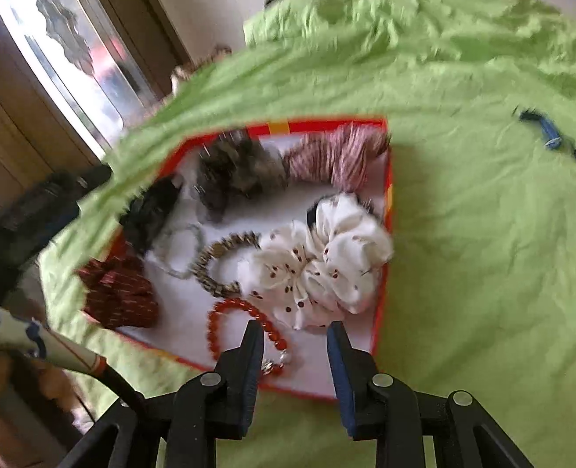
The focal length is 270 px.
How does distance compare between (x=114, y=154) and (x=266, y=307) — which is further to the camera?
(x=114, y=154)

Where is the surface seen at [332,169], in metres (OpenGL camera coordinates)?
(0.038, 0.055, -0.224)

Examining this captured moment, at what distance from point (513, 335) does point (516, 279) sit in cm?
4.4

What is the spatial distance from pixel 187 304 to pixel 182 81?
656mm

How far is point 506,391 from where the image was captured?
10.2 cm

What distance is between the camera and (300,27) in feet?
1.628

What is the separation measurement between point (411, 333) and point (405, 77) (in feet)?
1.324

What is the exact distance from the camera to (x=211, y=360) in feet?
0.554

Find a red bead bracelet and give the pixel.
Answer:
(249, 311)

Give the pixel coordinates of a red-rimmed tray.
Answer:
[385,199]

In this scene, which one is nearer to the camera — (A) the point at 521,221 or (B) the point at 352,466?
(B) the point at 352,466

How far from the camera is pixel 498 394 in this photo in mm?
103

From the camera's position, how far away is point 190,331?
0.615ft

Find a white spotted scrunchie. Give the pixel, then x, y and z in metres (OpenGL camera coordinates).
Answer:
(320, 262), at (0.019, -0.017, -0.155)

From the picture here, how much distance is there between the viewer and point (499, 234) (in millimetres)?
167

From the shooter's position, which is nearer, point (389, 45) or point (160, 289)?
point (160, 289)

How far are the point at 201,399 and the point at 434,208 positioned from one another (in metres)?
0.213

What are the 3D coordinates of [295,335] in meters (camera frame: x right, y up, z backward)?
(0.005, -0.064, -0.163)

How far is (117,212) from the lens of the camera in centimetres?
32.4

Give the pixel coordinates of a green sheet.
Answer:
(496, 262)

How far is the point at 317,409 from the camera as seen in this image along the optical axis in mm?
130
